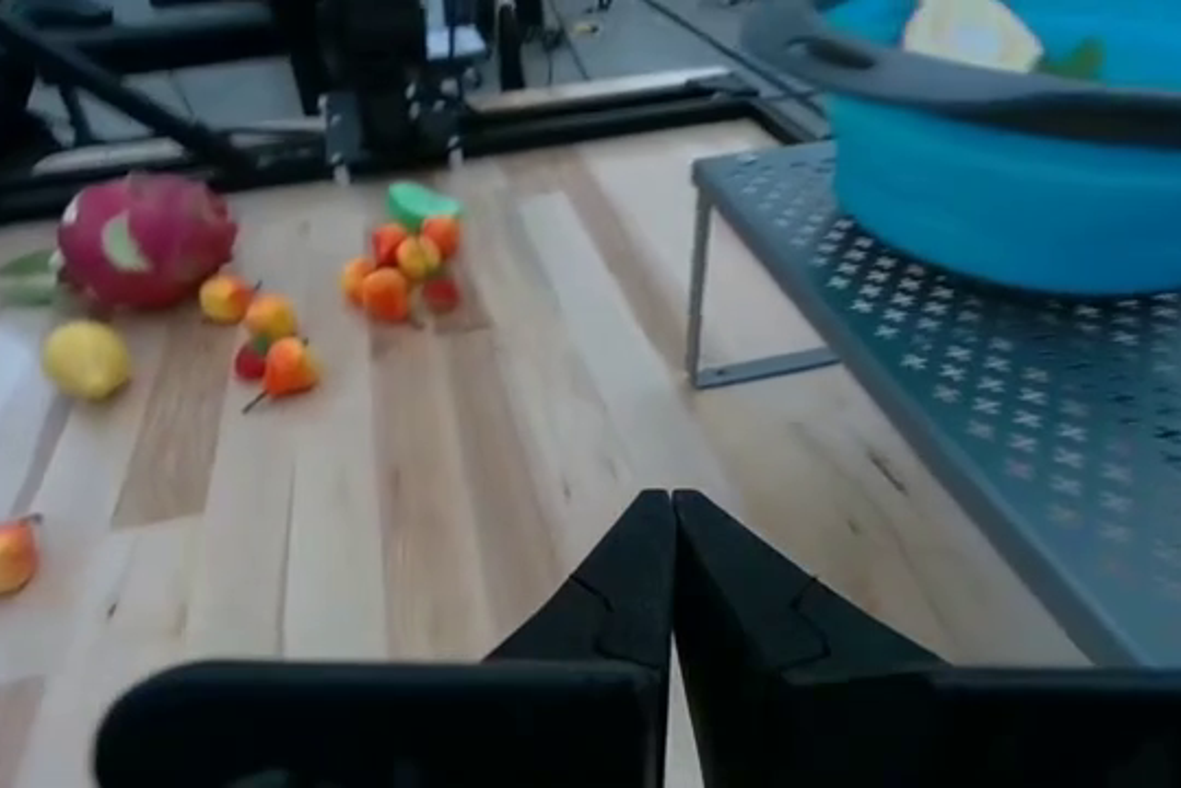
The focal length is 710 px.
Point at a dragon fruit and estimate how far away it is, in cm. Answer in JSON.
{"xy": [149, 228], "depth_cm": 45.8}
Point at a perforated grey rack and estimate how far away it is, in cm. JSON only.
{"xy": [1096, 416], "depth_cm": 19.9}
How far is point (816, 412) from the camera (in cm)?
40.4
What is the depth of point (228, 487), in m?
0.376
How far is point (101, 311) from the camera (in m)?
0.508
